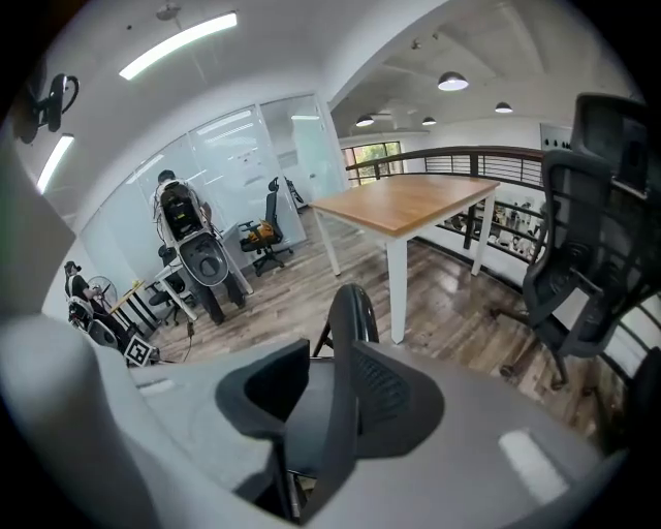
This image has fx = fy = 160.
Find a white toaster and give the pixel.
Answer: Not in the image
Not the pixel distance, the real one: how far is the surface at (264, 208) from the surface at (374, 145), in m? Leave out the unit.
Answer: 6.13
Does this frame include the table? Reply YES or NO.
Answer: YES
